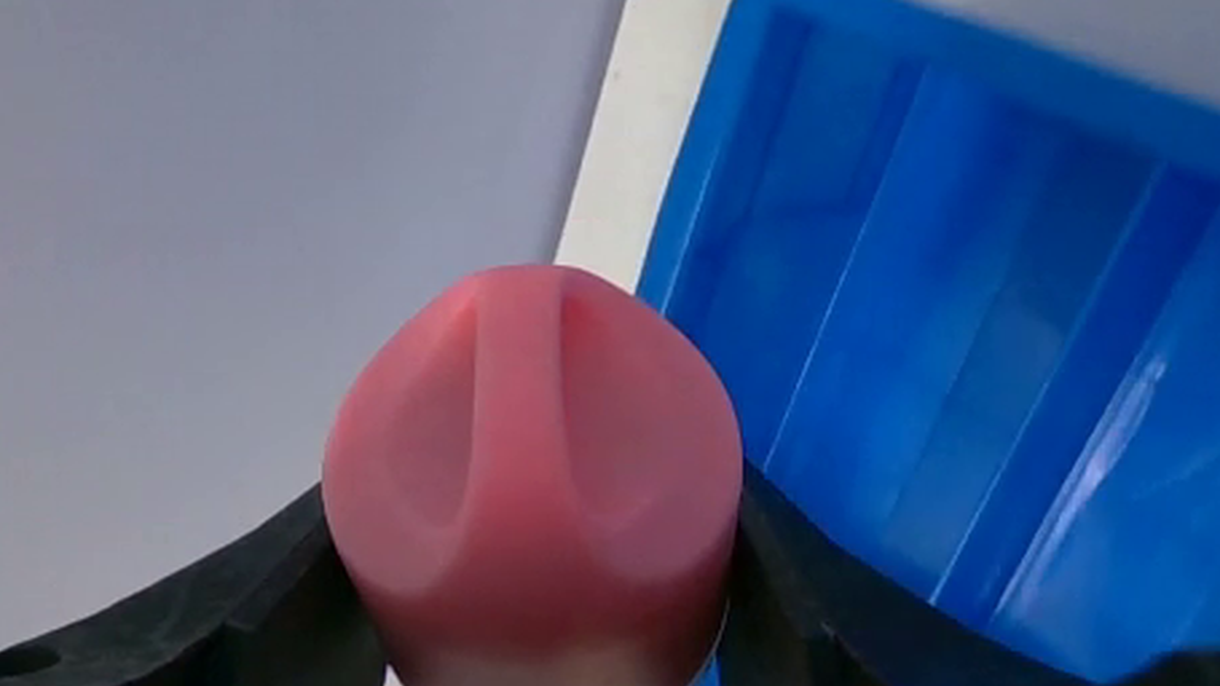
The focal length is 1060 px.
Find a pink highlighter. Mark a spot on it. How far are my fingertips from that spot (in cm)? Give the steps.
Where the fingertips would meet: pixel (553, 478), depth ≈ 14.9 cm
Pink highlighter: pixel (532, 472), depth ≈ 10.1 cm
Forward = object depth - fingertip depth = 10.1 - 14.9 = -4.8 cm
Right of the fingertips ≈ 0.0 cm
Down from the fingertips ≈ -0.7 cm
Total distance = √(forward² + right² + down²) = √((-4.8)² + 0.0² + (-0.7)²) = 4.9 cm
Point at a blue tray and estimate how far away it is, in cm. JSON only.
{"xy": [1063, 336], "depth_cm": 26.7}
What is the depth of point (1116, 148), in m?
0.253
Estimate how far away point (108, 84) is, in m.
0.264
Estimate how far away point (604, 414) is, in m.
0.110
